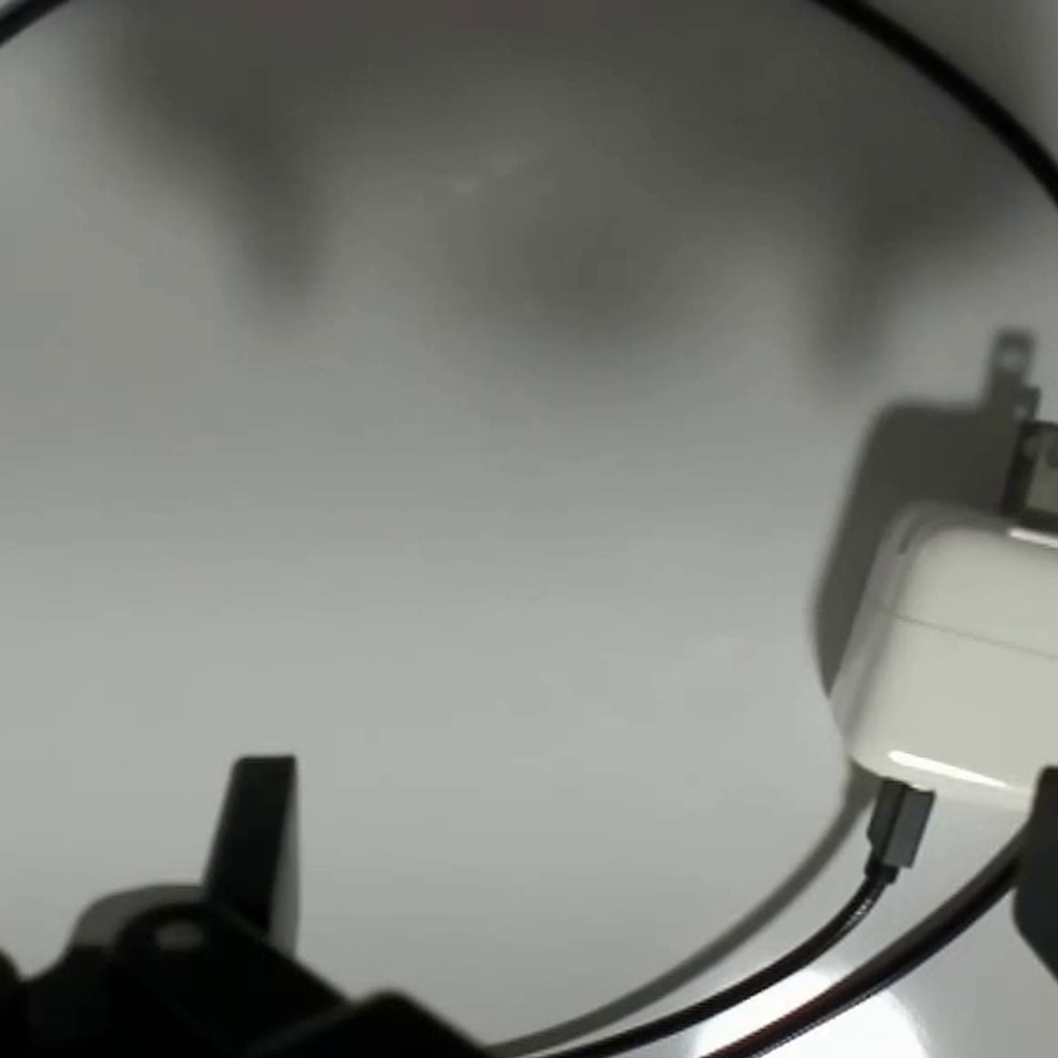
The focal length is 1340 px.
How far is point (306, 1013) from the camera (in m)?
0.100
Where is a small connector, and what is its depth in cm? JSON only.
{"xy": [904, 803], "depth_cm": 23.5}
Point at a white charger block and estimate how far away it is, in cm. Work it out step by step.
Pixel: (1017, 630)
Endpoints: (967, 798), (1049, 534)
Apparent size = sqrt((1049 - 967)^2 + (798 - 534)^2) = 276 px
Real size ≈ 4.5 cm
Depth = focal length * real size / apparent size = 1340 * 4.5 / 276 = 21.8 cm
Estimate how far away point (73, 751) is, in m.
0.279
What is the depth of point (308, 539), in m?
0.260
